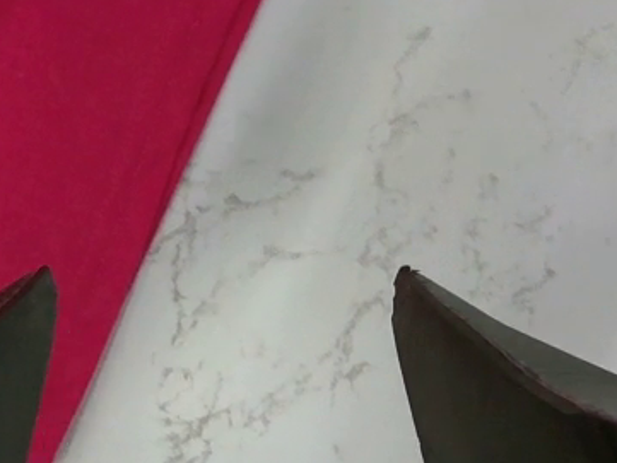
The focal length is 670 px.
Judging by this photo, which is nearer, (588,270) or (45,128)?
(45,128)

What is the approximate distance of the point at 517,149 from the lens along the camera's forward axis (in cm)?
29.4

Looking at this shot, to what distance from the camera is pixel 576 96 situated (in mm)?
295

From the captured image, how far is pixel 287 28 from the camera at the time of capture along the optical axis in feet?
0.83

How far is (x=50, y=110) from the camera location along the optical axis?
0.773ft

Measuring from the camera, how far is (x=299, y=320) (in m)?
0.29

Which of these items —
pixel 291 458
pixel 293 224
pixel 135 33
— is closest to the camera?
pixel 135 33

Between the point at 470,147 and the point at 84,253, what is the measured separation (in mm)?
164

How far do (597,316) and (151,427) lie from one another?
0.21m

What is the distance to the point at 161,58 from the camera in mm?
242

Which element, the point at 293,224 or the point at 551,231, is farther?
the point at 551,231

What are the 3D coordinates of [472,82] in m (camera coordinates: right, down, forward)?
(0.067, -0.061, 0.280)

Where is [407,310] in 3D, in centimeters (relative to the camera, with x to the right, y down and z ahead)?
(2.0, 1.6, 14.2)

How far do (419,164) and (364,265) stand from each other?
1.89 inches

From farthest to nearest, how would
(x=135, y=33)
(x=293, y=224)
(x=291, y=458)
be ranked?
(x=291, y=458) > (x=293, y=224) > (x=135, y=33)

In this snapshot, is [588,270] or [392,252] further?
[588,270]

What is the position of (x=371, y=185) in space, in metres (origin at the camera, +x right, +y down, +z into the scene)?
(0.025, -0.019, 0.280)

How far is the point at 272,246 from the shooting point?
27.6cm

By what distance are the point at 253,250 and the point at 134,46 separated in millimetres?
93

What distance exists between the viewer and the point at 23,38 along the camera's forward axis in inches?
8.91

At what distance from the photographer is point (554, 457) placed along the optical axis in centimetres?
8.2

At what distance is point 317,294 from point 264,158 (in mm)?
64

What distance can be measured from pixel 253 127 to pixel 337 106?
35mm
